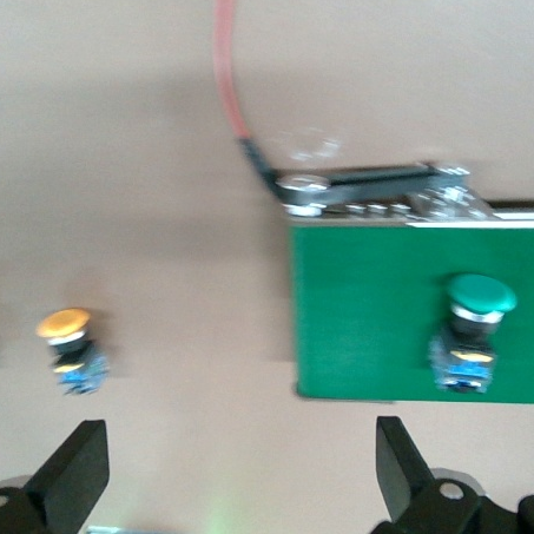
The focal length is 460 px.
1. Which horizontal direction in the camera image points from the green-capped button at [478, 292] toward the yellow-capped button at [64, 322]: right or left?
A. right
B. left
B.
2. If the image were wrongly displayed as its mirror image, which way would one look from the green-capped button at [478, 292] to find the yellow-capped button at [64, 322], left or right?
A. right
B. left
A.
